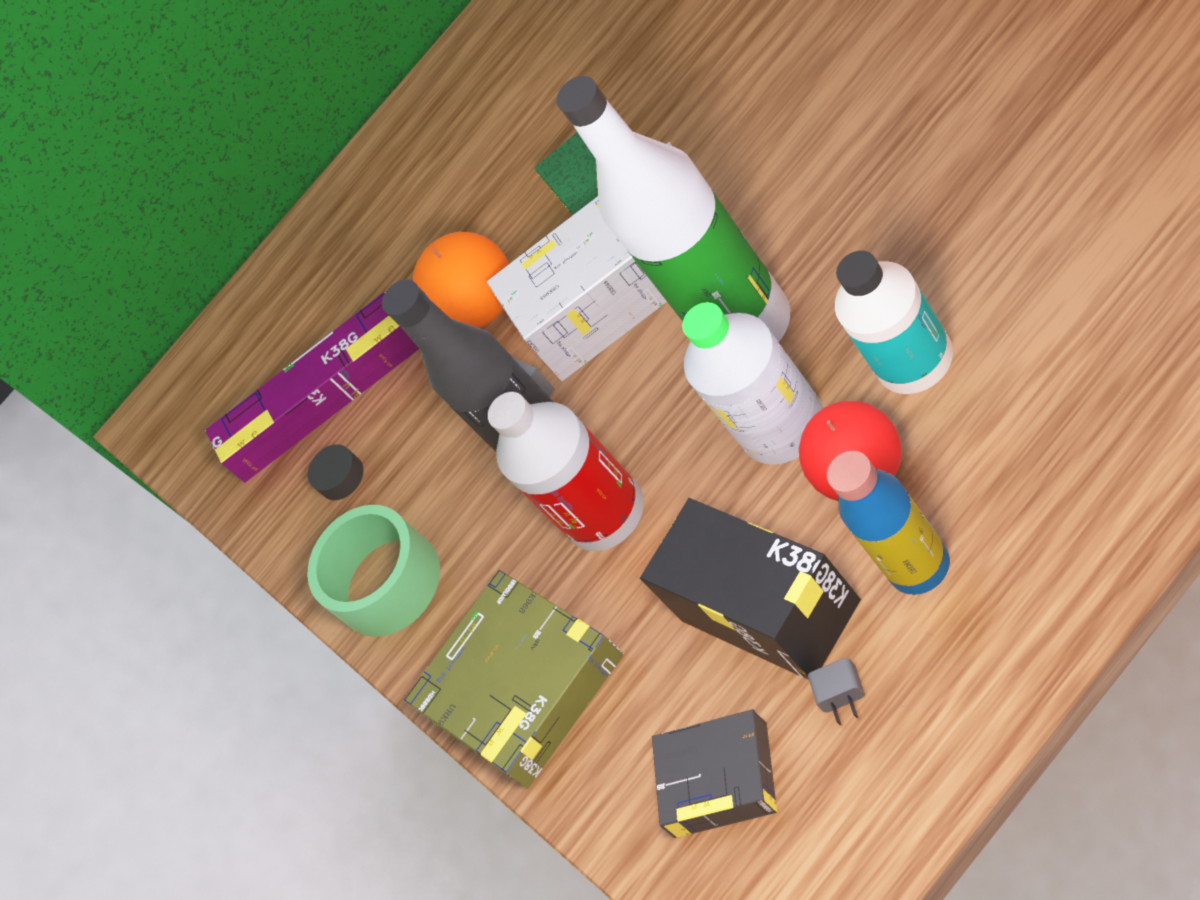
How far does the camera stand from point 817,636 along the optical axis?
1.505 metres

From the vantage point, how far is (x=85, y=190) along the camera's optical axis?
1874 mm

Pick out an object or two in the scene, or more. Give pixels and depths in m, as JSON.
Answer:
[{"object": "box", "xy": [310, 390], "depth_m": 1.819}]

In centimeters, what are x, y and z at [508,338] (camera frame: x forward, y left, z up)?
(180.2, 7.6, 9.3)

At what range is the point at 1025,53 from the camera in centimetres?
170.6

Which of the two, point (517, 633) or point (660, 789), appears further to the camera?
point (517, 633)

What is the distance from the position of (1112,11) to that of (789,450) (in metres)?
0.435

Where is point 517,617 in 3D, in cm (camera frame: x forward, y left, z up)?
(161.6, 6.1, -12.5)

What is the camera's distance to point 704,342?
4.980ft

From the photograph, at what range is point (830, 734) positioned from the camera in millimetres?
1496

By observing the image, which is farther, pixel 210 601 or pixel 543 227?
pixel 210 601

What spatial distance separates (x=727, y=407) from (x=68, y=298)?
0.672 metres

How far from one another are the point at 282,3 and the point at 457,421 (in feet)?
1.404

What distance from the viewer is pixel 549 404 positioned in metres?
1.586

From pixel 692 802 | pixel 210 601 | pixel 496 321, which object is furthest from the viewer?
pixel 210 601

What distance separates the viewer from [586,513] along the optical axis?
161.1 cm

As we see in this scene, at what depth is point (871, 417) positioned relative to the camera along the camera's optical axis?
1.535 m

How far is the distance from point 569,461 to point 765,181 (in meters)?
0.336
